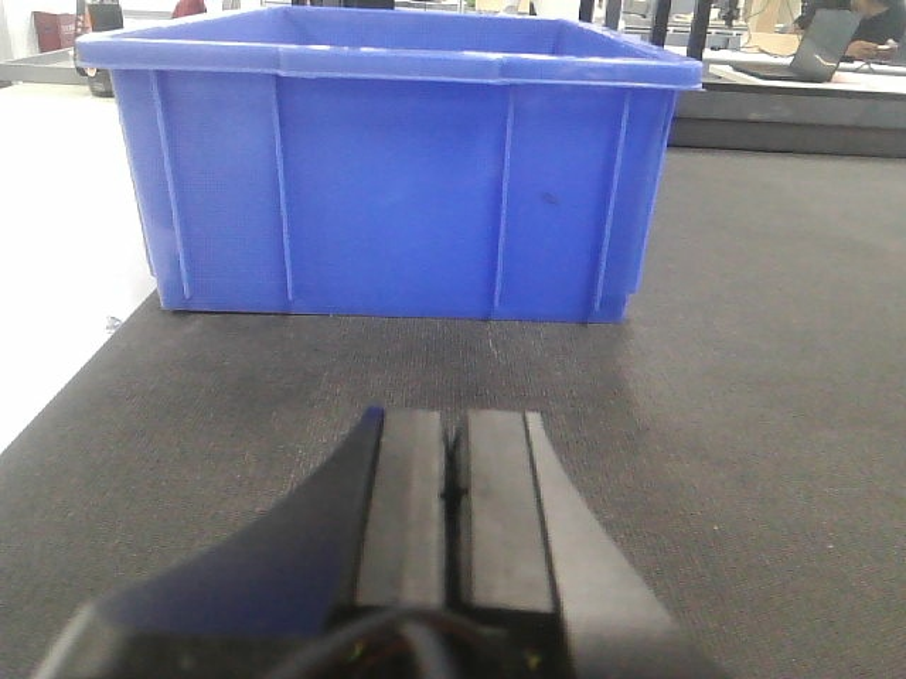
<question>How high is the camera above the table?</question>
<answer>~21 cm</answer>
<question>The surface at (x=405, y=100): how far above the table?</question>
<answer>~15 cm</answer>
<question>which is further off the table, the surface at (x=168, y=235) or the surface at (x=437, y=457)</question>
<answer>The surface at (x=437, y=457)</answer>
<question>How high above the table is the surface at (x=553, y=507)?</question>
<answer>~15 cm</answer>
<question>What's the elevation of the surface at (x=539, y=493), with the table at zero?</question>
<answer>~15 cm</answer>
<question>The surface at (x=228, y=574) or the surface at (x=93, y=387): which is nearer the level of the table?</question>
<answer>The surface at (x=93, y=387)</answer>
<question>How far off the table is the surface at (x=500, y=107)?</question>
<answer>~14 cm</answer>
